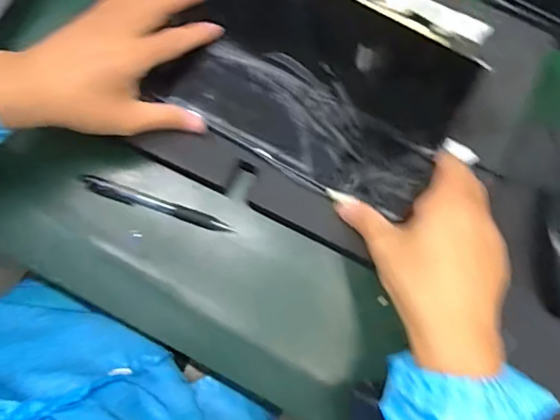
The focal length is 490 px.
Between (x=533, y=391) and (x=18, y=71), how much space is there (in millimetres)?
412

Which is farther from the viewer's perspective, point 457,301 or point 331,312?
point 331,312

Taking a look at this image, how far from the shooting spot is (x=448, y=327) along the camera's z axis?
304 millimetres

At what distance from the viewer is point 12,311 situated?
0.464 m

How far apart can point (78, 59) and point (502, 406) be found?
1.212ft

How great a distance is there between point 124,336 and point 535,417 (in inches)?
14.25

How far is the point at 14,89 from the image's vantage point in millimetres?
353

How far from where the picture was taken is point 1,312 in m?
0.454

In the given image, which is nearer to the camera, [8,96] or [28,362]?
[8,96]

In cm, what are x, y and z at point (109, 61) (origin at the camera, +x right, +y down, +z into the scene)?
(-12.8, -11.1, 36.4)

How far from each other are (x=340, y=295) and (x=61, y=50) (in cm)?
40.1

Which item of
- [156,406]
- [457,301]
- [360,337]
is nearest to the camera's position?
[457,301]

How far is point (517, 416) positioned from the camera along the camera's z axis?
0.932ft

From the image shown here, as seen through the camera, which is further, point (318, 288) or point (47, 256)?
point (318, 288)

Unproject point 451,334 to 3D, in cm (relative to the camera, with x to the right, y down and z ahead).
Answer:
(10.7, 7.8, 30.2)

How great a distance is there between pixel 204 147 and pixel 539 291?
1.032 ft

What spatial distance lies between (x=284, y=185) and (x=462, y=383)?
0.792 ft

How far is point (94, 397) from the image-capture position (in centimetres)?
37.6

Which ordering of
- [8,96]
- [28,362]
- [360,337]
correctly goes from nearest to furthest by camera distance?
[8,96]
[28,362]
[360,337]

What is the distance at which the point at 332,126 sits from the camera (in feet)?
1.405

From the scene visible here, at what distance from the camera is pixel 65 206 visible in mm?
426

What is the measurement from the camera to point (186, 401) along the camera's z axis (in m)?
0.483

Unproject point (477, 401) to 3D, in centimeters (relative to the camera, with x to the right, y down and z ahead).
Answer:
(11.7, 11.3, 28.7)
